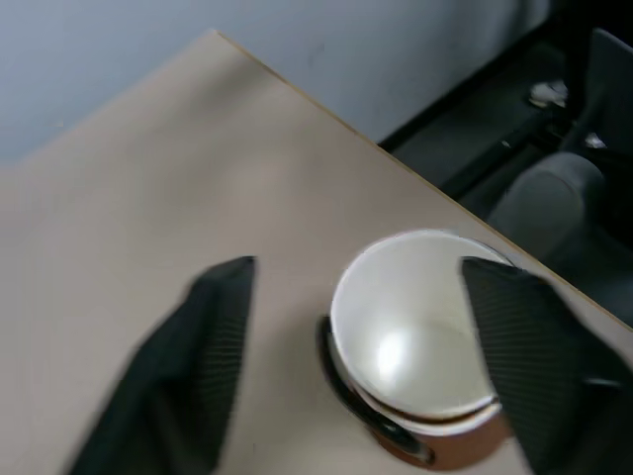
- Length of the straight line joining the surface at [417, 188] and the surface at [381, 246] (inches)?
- 6.0 inches
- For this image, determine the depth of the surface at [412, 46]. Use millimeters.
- 962 millimeters
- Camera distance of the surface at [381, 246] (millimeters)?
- 199 millimeters
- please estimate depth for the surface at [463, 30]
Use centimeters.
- 102.2 centimeters
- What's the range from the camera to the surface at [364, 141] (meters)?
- 0.374 meters
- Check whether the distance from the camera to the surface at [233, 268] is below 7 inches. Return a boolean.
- true
